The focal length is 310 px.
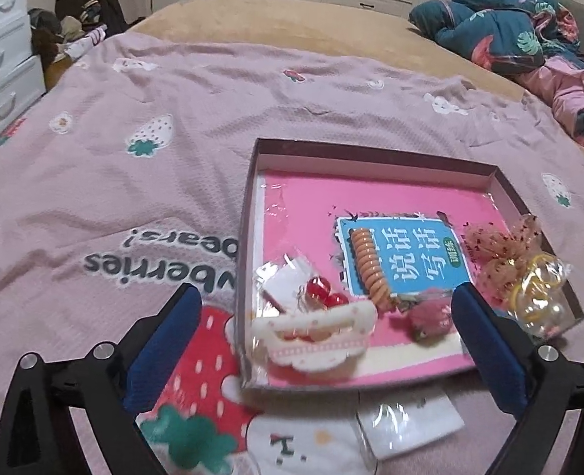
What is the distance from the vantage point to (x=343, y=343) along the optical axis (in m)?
0.17

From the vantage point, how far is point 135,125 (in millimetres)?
329

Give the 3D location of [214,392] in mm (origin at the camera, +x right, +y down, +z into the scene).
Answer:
(-51, 100, 176)

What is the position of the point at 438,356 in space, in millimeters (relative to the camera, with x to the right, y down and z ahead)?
(108, 95, 205)

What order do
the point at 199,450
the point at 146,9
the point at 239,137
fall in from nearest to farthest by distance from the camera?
the point at 199,450 → the point at 239,137 → the point at 146,9

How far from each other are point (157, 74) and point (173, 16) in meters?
0.62

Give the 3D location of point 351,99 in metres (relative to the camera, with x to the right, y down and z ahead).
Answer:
(0.088, -0.207, 0.426)

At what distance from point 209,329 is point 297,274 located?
7.7 centimetres

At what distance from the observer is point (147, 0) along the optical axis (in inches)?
86.11

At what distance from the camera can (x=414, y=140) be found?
379 mm

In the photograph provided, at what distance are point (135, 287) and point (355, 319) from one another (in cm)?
16.2

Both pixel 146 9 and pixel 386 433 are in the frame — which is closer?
pixel 386 433

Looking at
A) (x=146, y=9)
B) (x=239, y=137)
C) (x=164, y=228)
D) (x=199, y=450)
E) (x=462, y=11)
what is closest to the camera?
(x=199, y=450)

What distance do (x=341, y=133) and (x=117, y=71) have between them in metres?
0.41

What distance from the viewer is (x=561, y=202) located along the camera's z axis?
338 millimetres

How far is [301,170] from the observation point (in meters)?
0.32

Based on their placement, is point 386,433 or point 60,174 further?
point 60,174

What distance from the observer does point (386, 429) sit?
16.1 centimetres

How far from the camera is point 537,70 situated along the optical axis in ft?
2.37

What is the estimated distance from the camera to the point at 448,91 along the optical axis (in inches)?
19.86

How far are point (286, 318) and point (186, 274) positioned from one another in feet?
0.29

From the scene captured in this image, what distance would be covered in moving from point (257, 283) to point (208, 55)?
0.47 metres

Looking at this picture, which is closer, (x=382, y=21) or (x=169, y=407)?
(x=169, y=407)
